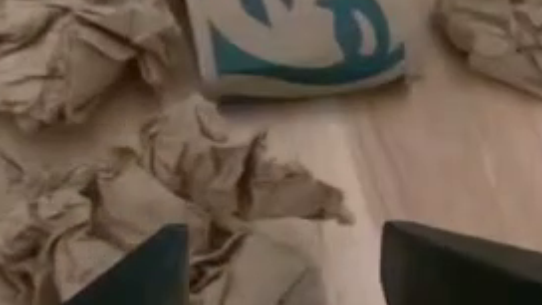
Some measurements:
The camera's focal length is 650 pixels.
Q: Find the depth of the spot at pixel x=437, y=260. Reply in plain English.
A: The spot at pixel x=437, y=260 has a depth from the camera of 89 millimeters.
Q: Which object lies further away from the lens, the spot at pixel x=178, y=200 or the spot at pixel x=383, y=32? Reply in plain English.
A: Ranking the spot at pixel x=178, y=200 and the spot at pixel x=383, y=32 by depth, the farther comes out as the spot at pixel x=383, y=32.
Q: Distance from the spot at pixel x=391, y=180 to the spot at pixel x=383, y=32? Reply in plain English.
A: The 3D distance between the spot at pixel x=383, y=32 and the spot at pixel x=391, y=180 comes to 39 millimeters.
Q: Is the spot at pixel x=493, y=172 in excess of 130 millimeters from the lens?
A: yes
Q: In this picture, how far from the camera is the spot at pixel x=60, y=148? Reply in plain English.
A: From the viewpoint of this photo, the spot at pixel x=60, y=148 is 175 millimeters away.
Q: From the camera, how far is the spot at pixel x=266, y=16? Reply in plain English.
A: The z-distance from the camera to the spot at pixel x=266, y=16 is 170 millimeters.
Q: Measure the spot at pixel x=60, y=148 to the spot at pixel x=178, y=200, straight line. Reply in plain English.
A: Going straight from the spot at pixel x=60, y=148 to the spot at pixel x=178, y=200 covers 47 millimeters.
